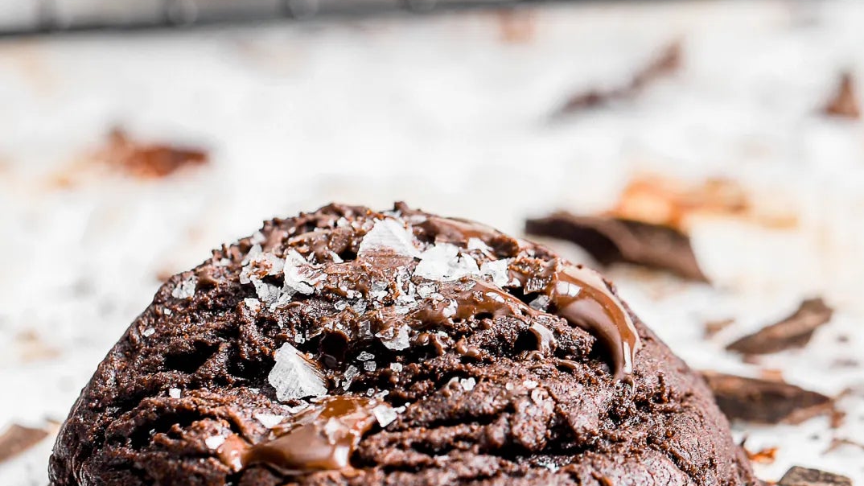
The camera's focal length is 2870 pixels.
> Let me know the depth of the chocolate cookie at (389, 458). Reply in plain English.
It's about 0.316 metres away.
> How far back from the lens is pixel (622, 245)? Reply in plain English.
Maybe 0.405 metres.
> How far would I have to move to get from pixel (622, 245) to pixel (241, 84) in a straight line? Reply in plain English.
~0.096 metres
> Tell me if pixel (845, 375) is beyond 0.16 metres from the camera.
yes
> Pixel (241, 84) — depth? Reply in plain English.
0.474 metres.
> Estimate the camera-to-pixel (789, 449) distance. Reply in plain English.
Pixel (789, 449) sits about 0.358 metres away.
